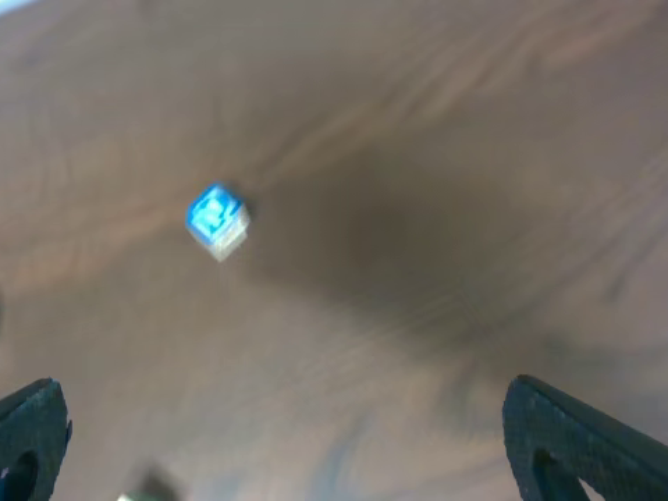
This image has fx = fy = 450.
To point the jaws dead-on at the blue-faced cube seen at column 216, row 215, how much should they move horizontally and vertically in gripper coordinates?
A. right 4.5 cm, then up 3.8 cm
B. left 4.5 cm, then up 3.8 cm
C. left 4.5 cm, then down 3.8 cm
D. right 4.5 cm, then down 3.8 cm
C. left 4.5 cm, then down 3.8 cm
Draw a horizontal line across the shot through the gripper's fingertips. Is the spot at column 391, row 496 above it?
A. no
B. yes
A. no
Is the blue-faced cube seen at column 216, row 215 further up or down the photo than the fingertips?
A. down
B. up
B. up
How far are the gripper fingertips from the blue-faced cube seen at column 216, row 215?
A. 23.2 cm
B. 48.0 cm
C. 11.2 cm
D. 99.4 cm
A. 23.2 cm
